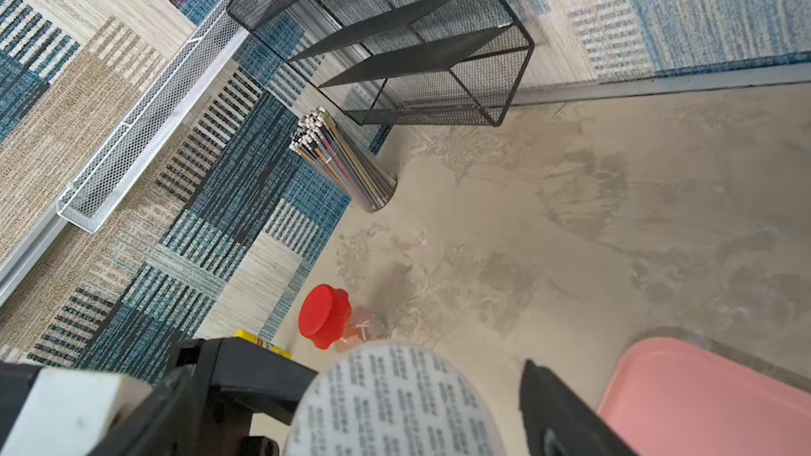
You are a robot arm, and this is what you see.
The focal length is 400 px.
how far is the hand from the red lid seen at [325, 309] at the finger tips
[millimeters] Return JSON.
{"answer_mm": 409}
